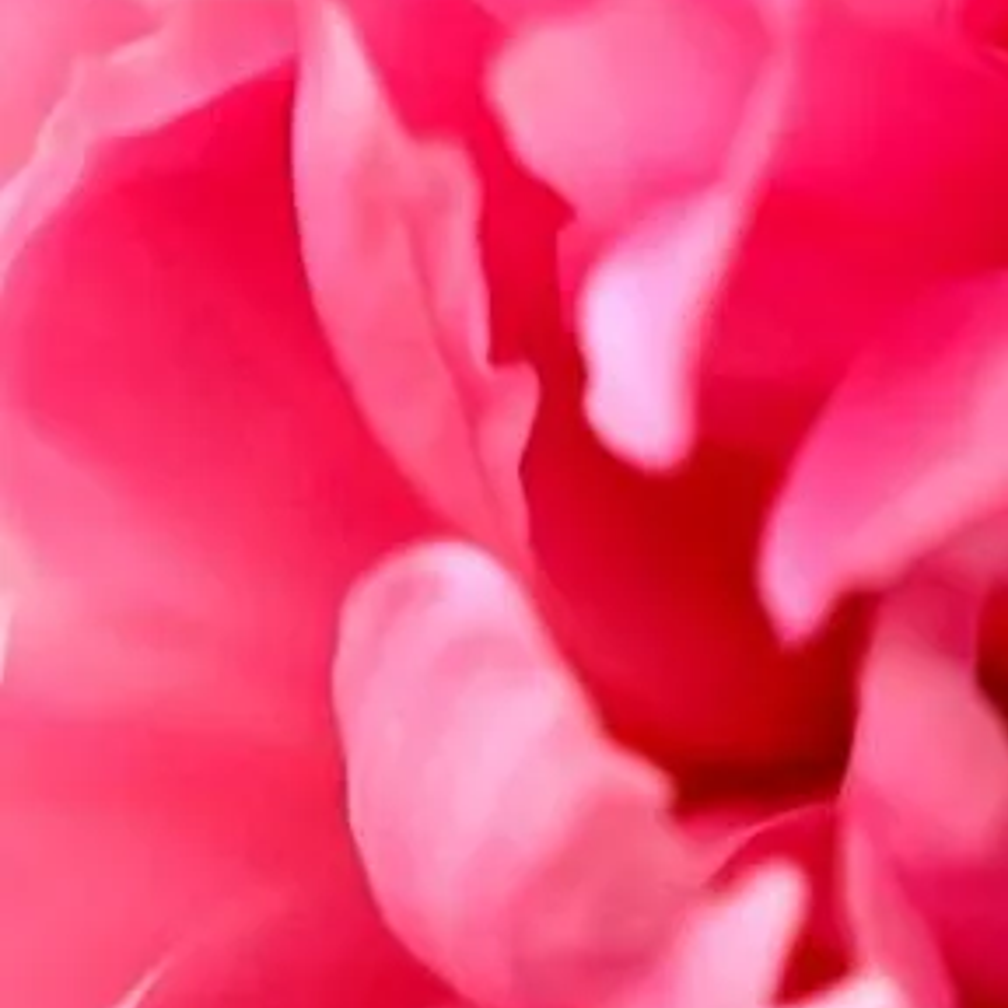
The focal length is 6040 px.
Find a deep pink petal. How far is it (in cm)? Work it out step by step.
Position in the image: (407, 288)
Endpoints: (316, 22), (498, 547)
Size in pixels = √((498 - 316)² + (547 - 22)²) = 556 px
Actual size ≈ 1.1 cm
Depth = focal length · actual size / size in pixels = 6040 · 1.1 / 556 = 11.9 cm
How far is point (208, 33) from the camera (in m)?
0.12
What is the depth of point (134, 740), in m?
0.12
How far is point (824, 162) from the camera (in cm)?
11.8
